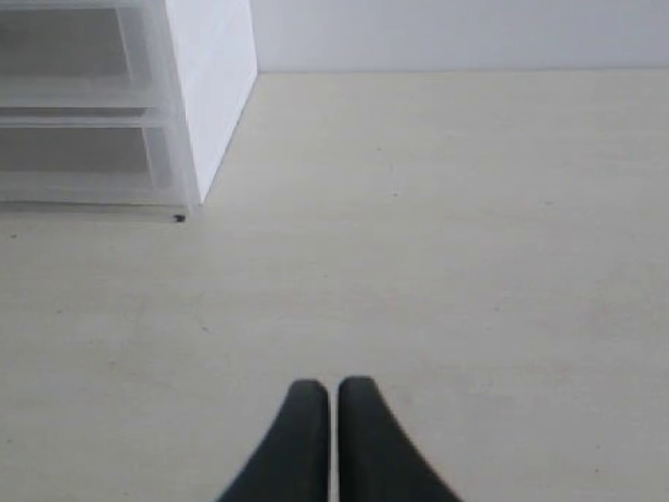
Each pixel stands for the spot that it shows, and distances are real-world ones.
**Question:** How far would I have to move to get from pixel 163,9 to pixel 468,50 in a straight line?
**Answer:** About 0.33 metres

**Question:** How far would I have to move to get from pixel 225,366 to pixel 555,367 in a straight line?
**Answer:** About 0.17 metres

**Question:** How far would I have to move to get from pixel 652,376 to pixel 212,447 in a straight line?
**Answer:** About 0.22 metres

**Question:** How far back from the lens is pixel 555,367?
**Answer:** About 0.37 metres

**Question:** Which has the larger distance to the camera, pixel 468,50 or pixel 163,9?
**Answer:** Pixel 468,50

